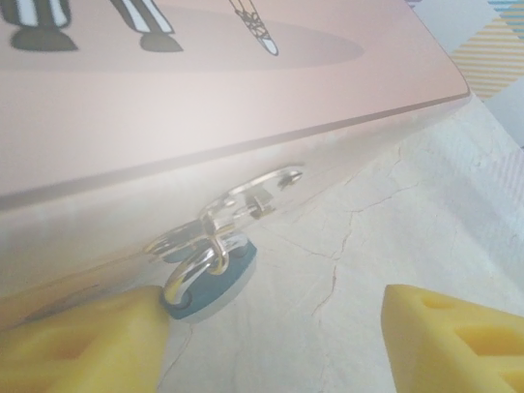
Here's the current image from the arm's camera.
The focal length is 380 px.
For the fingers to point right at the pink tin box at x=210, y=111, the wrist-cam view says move up.
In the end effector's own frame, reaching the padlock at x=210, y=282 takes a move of 1.4 cm left, 1.4 cm up and 0.7 cm back.
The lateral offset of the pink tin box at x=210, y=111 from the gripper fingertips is 0.9 cm left.
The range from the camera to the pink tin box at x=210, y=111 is 5.4 cm.
